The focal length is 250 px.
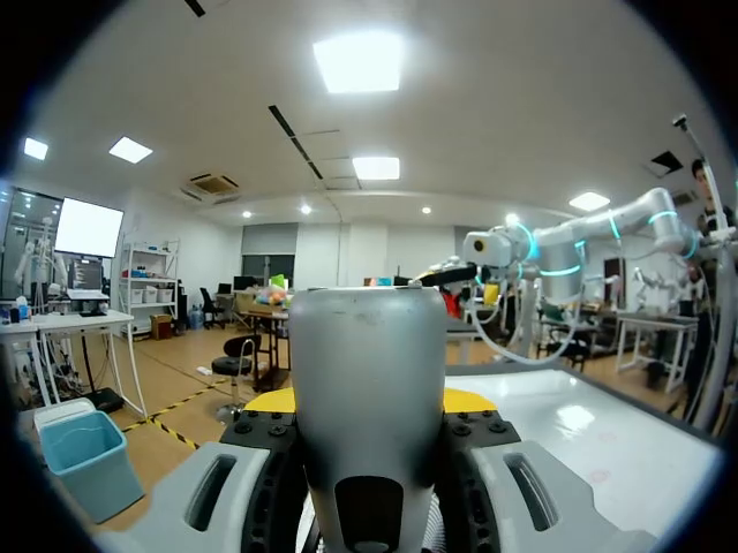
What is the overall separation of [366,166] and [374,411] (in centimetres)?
335.0

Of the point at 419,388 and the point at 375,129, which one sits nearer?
the point at 419,388

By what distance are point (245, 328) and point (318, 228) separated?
8.831 ft

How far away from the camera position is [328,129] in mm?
2152

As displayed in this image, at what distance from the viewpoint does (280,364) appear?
2.741 metres

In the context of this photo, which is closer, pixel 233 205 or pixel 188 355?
pixel 188 355

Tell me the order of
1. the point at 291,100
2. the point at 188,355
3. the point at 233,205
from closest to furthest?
the point at 291,100 < the point at 188,355 < the point at 233,205

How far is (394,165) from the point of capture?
293.9 cm

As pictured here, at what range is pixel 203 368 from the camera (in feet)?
7.092

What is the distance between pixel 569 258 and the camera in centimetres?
40.1

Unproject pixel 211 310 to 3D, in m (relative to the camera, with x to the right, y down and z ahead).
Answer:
(-3.383, 0.527, 4.240)

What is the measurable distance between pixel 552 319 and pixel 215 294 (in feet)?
19.691

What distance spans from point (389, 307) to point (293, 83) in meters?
2.246

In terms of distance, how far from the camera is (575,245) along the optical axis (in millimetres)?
392

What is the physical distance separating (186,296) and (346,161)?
12.735 feet

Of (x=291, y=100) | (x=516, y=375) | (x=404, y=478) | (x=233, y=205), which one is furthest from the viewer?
(x=233, y=205)

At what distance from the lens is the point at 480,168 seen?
2.788 m

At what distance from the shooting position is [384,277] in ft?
16.928

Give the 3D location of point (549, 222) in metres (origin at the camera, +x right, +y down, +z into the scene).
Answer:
(3.668, -1.308, 4.049)

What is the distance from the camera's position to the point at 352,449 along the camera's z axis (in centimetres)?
6.5

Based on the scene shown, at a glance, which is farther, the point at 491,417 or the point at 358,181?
the point at 358,181

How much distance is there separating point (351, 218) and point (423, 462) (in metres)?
5.218

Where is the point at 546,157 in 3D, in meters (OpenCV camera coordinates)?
(2.073, -1.551, 2.109)
